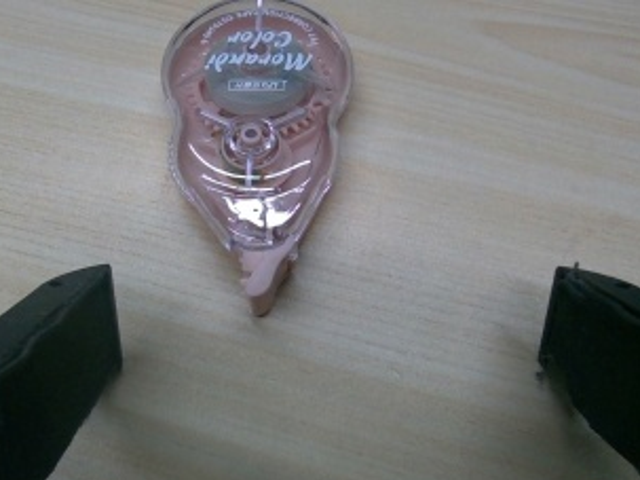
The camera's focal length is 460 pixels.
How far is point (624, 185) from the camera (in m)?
0.121
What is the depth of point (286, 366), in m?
0.099
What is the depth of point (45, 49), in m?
0.145
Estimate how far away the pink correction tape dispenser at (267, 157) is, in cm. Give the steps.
Physical size ≈ 4.0 cm
Edges: (170, 157), (334, 157)
Apparent size = 334 - 170 = 164 px
Distance = focal length × physical size / apparent size = 460 × 4.0 / 164 = 11.2 cm
